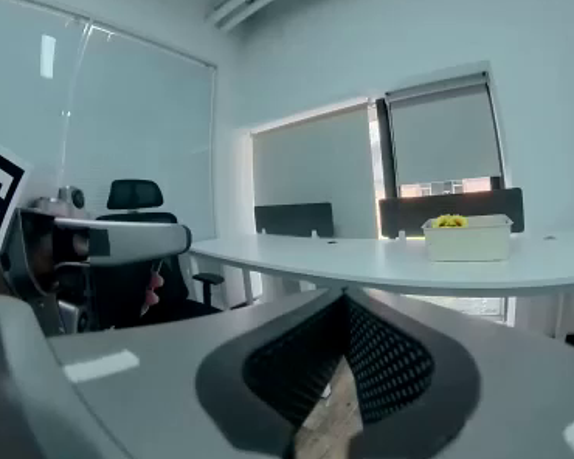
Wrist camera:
- Give me the range from the camera to the basket at (469,239).
- I'd estimate 0.71 m.
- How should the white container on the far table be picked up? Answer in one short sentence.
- Grip it firmly by its sides and keep it level so nothing inside tips out.
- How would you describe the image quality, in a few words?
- Slightly blurry, with wide-angle distortion
- Quick one: depth of pixel (180,22)?
- Roughly 1.61 m.
- What's the camera depth reading for pixel (546,234)?
- Estimated at 0.71 m.
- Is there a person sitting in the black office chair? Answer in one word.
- No
